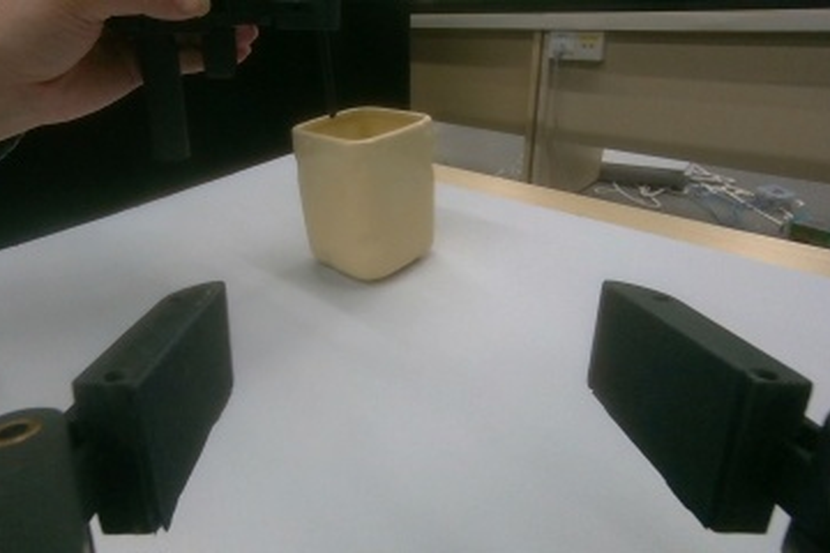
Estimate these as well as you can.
The physical width of the cream square cup near column 365, row 148 comes out to 98 millimeters.
